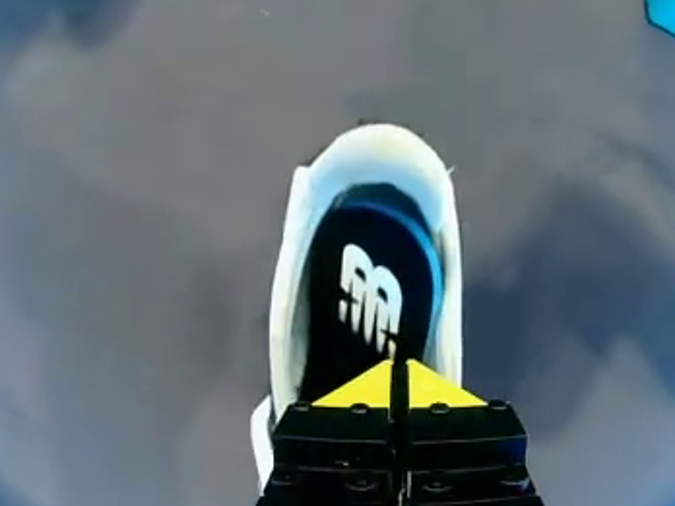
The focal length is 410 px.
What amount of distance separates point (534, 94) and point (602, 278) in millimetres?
138

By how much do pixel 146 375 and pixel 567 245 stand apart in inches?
11.59

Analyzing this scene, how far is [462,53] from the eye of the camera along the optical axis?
9.14 inches

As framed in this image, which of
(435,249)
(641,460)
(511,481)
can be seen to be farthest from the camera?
(641,460)

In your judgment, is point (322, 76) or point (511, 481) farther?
point (322, 76)

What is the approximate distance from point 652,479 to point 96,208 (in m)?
0.514

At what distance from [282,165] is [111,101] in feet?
0.437

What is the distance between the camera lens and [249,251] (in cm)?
24.1

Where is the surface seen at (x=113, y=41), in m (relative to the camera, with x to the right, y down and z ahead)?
(-0.167, -0.143, 0.232)

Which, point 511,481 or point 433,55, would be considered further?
point 433,55

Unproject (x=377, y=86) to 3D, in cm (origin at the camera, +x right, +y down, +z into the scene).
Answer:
(2.2, -10.2, 23.4)

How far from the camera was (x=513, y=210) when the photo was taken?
0.239 m

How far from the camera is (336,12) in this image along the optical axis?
0.231 meters

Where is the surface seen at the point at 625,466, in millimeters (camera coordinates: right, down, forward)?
(237, 196, 254)

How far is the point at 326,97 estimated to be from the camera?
0.235 metres

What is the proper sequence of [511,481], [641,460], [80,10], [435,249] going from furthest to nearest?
[641,460] → [80,10] → [435,249] → [511,481]

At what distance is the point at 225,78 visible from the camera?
0.234 m

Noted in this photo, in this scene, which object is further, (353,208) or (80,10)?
(80,10)

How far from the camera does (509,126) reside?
0.235 metres

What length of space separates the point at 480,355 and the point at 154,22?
0.315 metres

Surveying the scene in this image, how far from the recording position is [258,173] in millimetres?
238

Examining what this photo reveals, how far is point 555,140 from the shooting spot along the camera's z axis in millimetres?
235

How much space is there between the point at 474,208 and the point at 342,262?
0.370 ft
